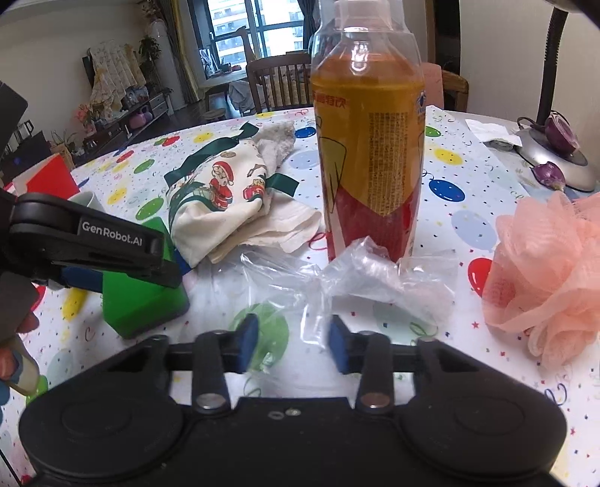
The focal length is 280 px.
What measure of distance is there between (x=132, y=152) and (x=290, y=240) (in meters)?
0.524

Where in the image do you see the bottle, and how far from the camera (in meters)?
(369, 150), 0.132 meters

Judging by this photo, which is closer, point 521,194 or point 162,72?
point 521,194

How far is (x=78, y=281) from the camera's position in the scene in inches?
7.17

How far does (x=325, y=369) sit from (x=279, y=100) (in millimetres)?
1834

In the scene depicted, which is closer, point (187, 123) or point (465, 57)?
point (465, 57)

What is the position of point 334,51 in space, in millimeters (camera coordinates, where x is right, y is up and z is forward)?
(19, 103, 111)

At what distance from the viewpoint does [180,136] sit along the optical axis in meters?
0.518

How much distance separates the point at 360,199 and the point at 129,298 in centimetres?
17.8

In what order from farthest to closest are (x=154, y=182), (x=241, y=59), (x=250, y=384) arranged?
1. (x=241, y=59)
2. (x=154, y=182)
3. (x=250, y=384)

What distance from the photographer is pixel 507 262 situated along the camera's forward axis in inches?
5.36

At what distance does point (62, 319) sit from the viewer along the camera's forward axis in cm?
21.4

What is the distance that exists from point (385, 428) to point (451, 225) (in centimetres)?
23.0

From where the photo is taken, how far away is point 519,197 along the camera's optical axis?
0.802 feet

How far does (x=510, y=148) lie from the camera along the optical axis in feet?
1.063

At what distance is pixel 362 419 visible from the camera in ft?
0.169

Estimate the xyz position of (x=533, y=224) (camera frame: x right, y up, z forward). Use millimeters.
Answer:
(127, 18, 109)

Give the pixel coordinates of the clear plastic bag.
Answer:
(375, 277)

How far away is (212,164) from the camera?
0.236 m
